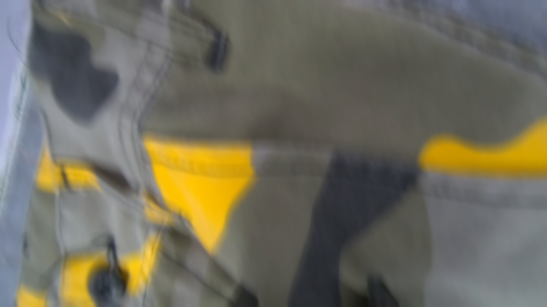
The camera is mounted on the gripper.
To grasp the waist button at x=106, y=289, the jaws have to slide left.
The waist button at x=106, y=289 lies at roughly 117 millimeters from the camera.
